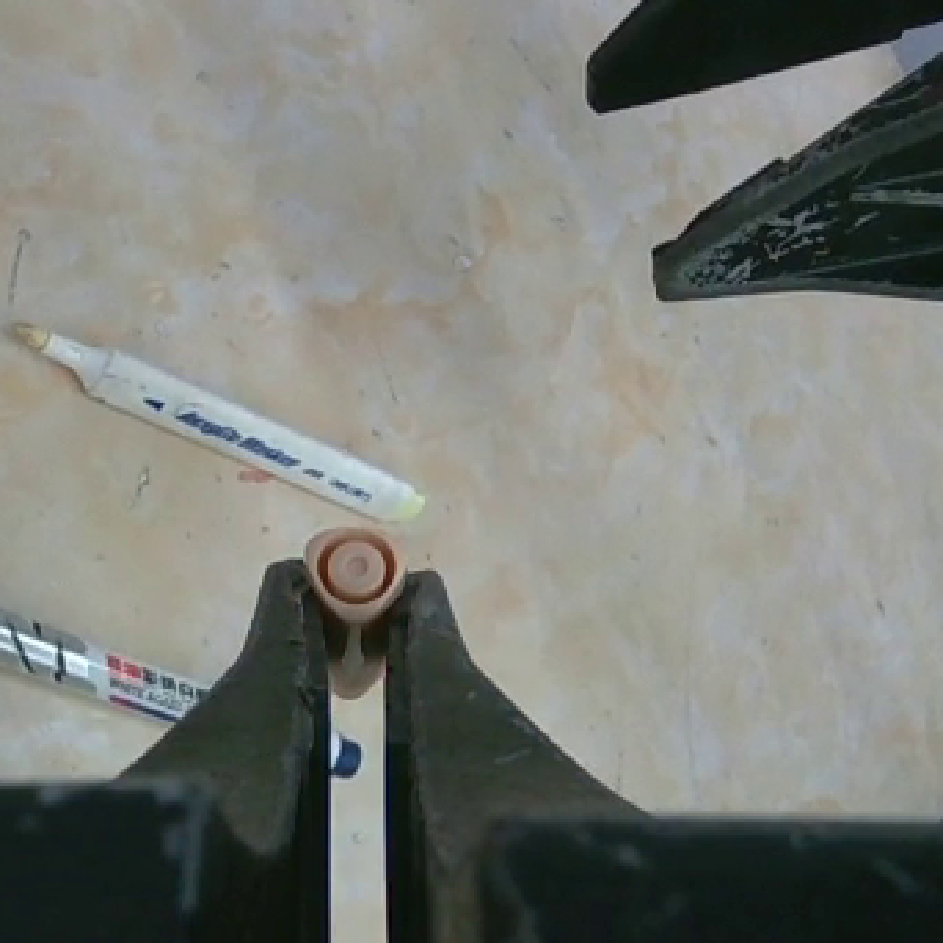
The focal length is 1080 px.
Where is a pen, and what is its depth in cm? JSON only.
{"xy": [111, 376], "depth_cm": 23.9}
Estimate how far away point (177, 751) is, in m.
0.09
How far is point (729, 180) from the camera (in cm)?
46.4
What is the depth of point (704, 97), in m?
0.47
